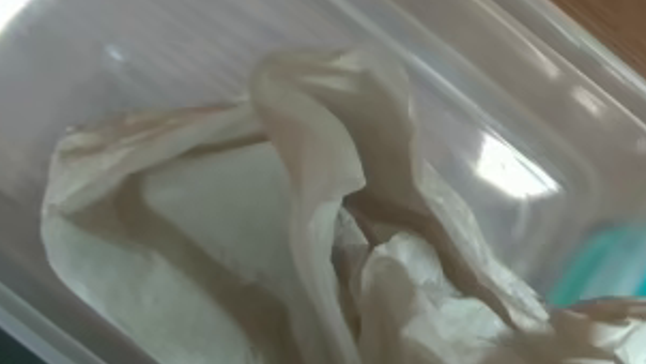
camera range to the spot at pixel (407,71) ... 33.2cm
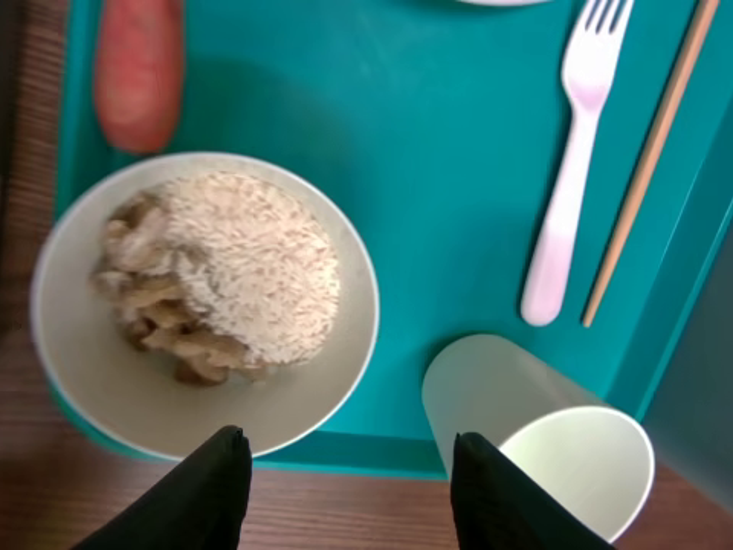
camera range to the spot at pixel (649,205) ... 25.5cm
